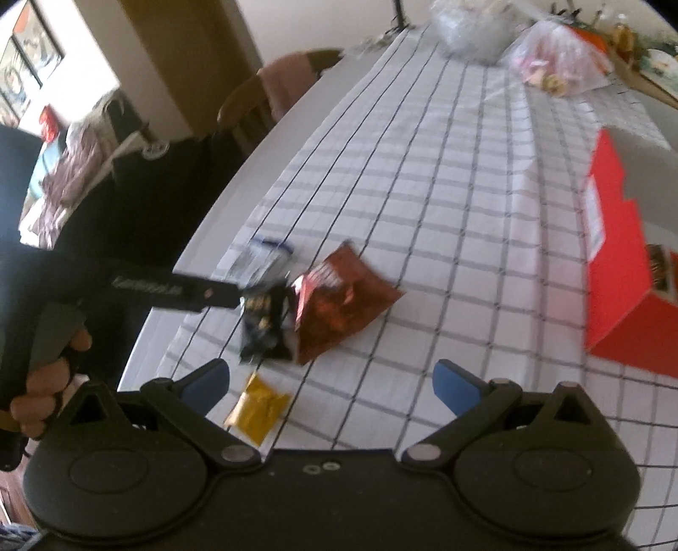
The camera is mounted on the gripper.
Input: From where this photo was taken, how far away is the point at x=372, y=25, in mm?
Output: Roughly 789 mm
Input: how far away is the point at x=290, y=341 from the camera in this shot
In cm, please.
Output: Roughly 25.5 cm
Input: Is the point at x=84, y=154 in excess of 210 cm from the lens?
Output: No
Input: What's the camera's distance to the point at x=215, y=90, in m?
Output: Roughly 1.947 m
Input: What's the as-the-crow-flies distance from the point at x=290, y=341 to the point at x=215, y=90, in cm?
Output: Roughly 246.2 cm
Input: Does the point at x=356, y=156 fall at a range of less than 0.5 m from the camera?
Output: Yes
